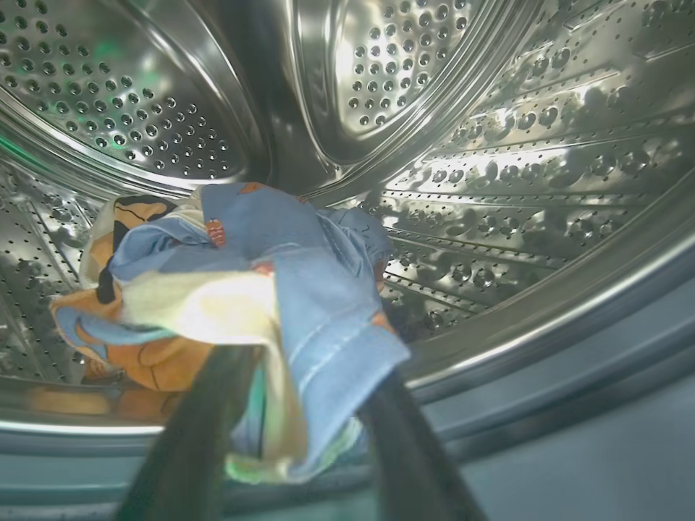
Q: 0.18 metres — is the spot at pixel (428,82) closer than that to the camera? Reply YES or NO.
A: NO
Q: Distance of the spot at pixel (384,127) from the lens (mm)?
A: 350 millimetres
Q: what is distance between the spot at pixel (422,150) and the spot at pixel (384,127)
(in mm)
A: 44 millimetres
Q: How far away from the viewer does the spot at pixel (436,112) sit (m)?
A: 0.325 metres
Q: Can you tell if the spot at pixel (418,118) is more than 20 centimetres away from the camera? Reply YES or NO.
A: YES
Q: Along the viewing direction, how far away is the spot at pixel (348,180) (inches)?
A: 14.7 inches
